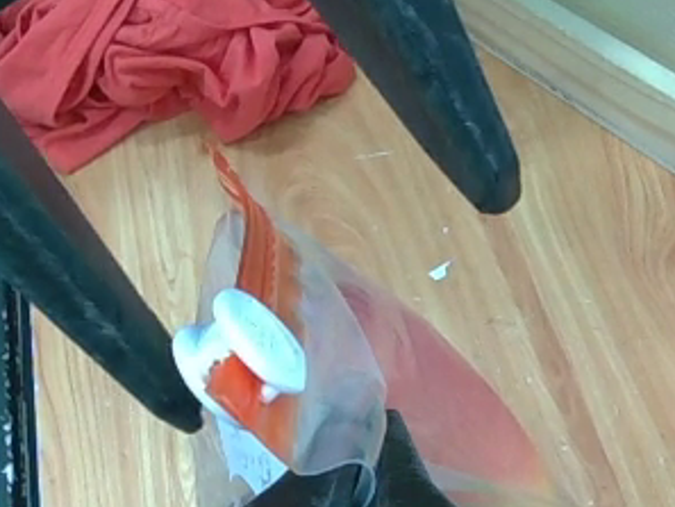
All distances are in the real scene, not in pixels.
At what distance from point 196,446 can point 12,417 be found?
103mm

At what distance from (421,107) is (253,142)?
455 millimetres

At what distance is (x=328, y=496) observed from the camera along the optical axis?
102 millimetres

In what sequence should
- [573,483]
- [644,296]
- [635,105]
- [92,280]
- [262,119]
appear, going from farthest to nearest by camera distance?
[262,119], [635,105], [644,296], [573,483], [92,280]

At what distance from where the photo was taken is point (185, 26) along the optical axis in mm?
529

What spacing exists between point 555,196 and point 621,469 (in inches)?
6.57

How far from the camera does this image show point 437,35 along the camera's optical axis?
104 millimetres

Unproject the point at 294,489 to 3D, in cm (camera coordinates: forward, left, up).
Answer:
(10.4, 0.5, -2.8)

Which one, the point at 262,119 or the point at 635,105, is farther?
the point at 262,119

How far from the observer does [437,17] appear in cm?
10.4

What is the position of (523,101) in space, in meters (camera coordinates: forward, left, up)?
(0.549, -0.116, 0.094)

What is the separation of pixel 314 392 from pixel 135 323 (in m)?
0.024

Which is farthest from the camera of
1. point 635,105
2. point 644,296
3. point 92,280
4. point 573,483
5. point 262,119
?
point 262,119

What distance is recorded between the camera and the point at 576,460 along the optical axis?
16.29 inches

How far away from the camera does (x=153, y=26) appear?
530 mm

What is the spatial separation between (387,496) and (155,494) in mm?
358

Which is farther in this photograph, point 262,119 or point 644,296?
point 262,119

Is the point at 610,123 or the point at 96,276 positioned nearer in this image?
the point at 96,276

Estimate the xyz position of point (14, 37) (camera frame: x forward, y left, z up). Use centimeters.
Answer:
(54.4, 18.9, 12.6)

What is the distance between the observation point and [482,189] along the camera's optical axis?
0.366ft

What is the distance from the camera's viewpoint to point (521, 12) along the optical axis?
525 mm

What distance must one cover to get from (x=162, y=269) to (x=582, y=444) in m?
0.252

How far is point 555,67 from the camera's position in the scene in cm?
53.0
